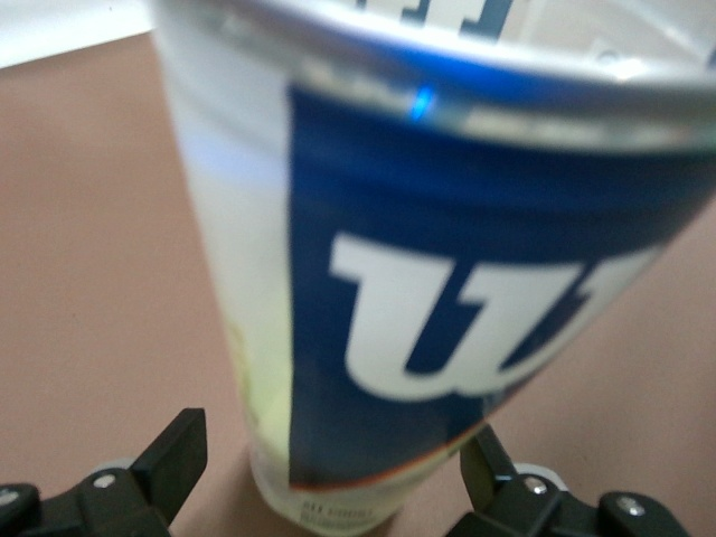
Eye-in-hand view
From the camera, the point at [55, 85] is more distant than the point at [169, 503] by 9.8 inches.
The distance from the camera to the point at [387, 503] is 7.0 inches.
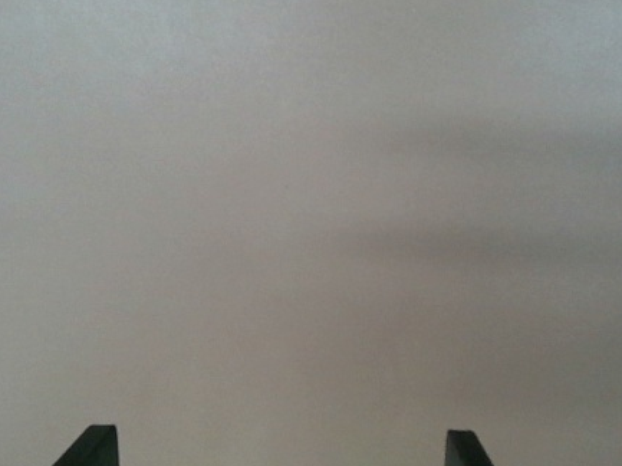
From the camera, the point at [606, 328] is more distant than the point at [408, 29] by 3.3 inches.
The distance from the camera to the point at [250, 271] is 24.6 inches.
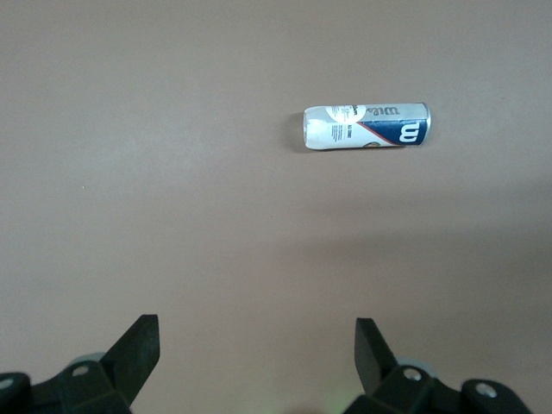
The distance from the camera to the point at [397, 242] is 26.4 inches.
